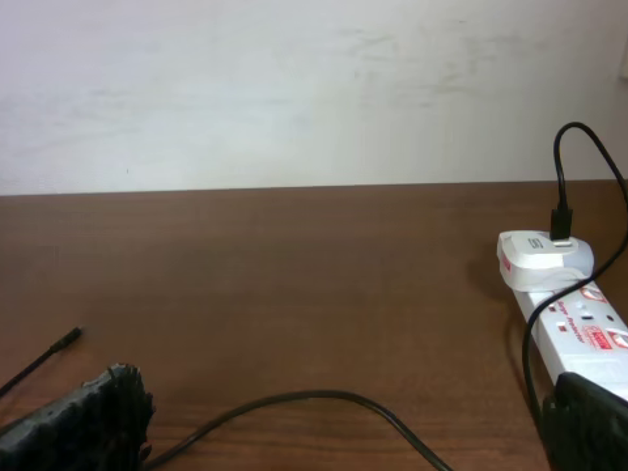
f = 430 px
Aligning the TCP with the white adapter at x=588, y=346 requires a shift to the right.
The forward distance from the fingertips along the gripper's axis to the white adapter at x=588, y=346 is 6.5 in.
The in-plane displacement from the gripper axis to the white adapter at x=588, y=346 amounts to 6.5 in to the right and 4.8 in down.
